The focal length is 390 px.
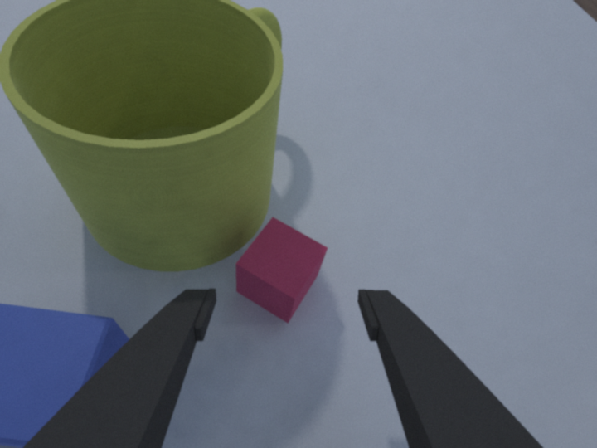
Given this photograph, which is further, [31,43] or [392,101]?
[392,101]

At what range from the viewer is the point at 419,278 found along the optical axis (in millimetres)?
187

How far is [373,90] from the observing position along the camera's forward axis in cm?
26.4

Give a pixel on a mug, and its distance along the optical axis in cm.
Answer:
(153, 96), 19.7 cm

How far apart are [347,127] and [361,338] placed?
132mm

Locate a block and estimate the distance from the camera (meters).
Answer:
[47,363], 0.114 meters

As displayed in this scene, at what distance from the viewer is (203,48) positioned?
17.8 cm

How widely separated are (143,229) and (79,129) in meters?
0.068

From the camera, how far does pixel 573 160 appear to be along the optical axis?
249mm

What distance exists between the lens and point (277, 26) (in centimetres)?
18.7

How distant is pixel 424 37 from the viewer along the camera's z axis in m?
0.310

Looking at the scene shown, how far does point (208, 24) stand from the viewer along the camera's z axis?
16.7cm

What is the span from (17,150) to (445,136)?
24.4cm

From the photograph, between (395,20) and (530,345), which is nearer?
(530,345)

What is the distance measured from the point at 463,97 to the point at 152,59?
0.678 feet

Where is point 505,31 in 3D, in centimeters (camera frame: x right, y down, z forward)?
(17.7, -16.4, 33.1)

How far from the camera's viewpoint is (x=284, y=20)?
0.980 ft

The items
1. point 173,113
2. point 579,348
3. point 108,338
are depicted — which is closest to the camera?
point 108,338

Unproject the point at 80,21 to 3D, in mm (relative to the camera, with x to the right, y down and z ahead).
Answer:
(-86, -79, 152)

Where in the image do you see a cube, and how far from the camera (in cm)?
(279,269), 15.1 cm
